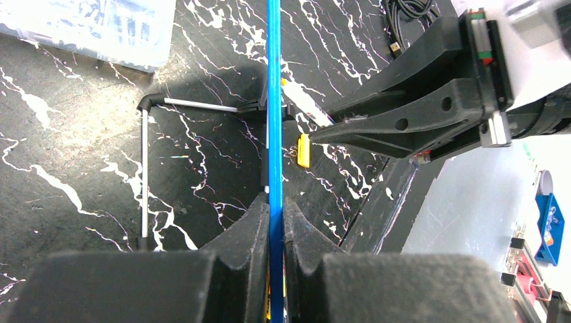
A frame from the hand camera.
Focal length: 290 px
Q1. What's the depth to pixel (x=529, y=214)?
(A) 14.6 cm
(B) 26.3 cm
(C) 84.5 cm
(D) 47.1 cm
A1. (C)

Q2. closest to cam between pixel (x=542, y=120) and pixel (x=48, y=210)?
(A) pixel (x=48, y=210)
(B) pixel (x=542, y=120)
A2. (B)

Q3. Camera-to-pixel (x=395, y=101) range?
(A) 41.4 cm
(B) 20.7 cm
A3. (B)

